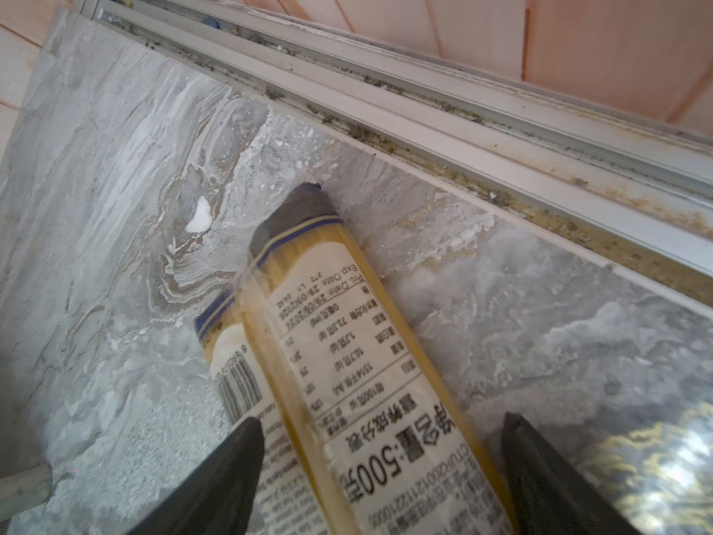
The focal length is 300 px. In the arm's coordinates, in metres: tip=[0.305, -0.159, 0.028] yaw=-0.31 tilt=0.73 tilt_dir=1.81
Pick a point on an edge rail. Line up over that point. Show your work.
Edge rail: at (529, 153)
Where the gripper would land: (386, 434)
Gap right in the image ≈ 0.047 m
Gap up in the image ≈ 0.109 m
Image right, in the arm's axes = (cos(yaw), sin(yaw)) = (cos(-0.31), sin(-0.31)) = (0.952, -0.305)
Image up, in the arm's axes = (-sin(yaw), cos(yaw)) = (0.305, 0.952)
Move = gap right * image right + gap up * image up = 0.047 * (0.952, -0.305) + 0.109 * (0.305, 0.952) = (0.078, 0.089) m
Target = tip + move = (0.305, -0.159) + (0.078, 0.089) = (0.383, -0.070) m
Length of the move = sqrt(0.078^2 + 0.089^2) = 0.118 m
Lined up before the move (within 0.02 m)? 0.118 >= 0.02, so no
